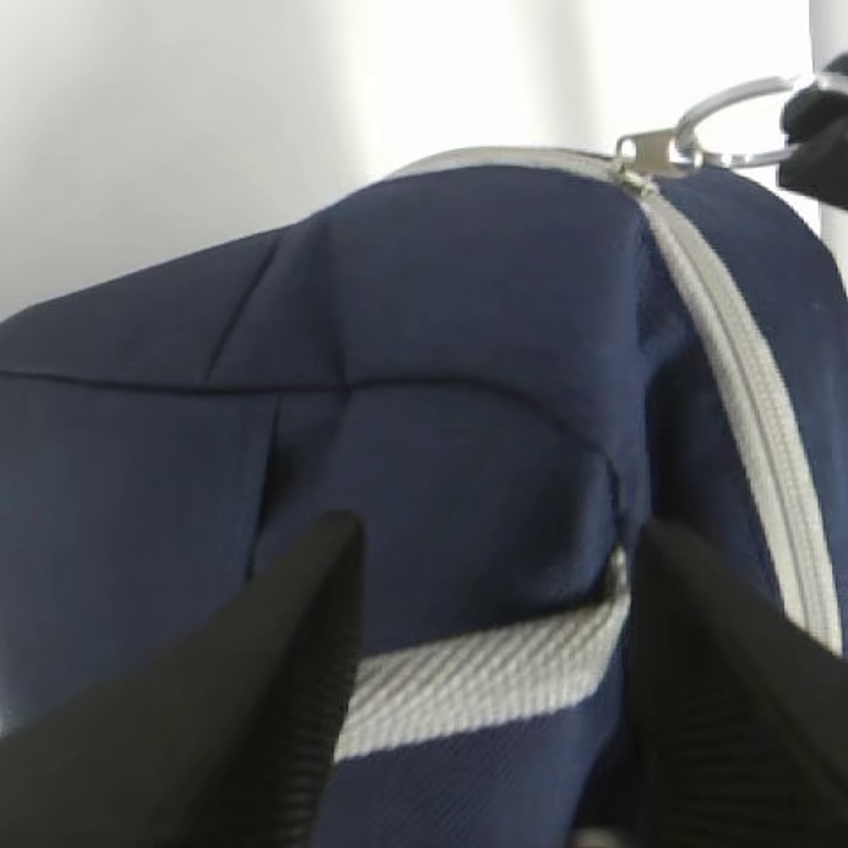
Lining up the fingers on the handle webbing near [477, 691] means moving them 0 cm left and 1 cm down.
